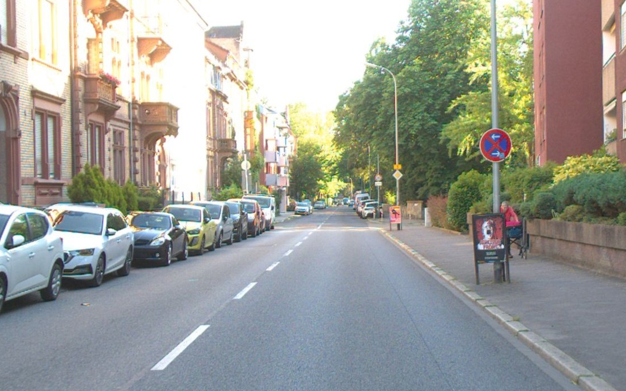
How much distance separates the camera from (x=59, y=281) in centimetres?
1573

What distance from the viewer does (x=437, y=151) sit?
7148 centimetres

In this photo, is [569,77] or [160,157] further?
[160,157]

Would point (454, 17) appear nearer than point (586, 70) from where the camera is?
No

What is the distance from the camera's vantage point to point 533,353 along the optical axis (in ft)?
30.9

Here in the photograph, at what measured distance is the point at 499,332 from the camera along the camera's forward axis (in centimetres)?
1087

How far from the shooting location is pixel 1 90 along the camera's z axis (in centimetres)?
2715

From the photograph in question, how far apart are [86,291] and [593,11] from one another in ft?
94.3

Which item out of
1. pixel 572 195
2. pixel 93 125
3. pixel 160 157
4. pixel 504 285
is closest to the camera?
pixel 504 285

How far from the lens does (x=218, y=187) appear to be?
70.8m

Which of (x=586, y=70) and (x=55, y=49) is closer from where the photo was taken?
(x=55, y=49)

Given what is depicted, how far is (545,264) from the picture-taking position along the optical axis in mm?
20047

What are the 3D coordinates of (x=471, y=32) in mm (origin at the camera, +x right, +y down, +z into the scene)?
(13107, -12888, 75039)

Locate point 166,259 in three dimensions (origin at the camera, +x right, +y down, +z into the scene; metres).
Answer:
(-3.69, 1.54, 23.24)

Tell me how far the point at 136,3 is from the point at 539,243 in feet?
87.4

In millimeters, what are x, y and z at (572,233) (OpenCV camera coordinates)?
(5727, 803, 19837)

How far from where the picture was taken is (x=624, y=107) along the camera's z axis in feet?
97.4

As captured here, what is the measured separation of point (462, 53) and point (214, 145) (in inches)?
821

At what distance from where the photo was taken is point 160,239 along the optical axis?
921 inches

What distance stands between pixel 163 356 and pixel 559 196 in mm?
14617

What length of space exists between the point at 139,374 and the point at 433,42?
70.2m

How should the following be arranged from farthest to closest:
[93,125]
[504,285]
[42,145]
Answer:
[93,125]
[42,145]
[504,285]

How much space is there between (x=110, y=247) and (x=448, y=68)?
182 feet
